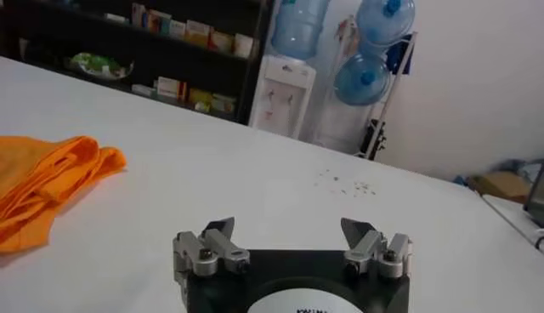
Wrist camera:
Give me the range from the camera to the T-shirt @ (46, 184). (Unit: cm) Approximately 27.5 cm.
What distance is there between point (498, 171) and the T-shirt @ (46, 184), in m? Approximately 2.512 m.
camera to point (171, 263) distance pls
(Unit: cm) Approximately 25.7 cm.
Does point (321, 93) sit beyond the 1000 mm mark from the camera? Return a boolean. True
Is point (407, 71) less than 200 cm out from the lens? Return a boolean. True
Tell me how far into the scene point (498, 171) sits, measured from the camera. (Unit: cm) Approximately 198.7 cm.
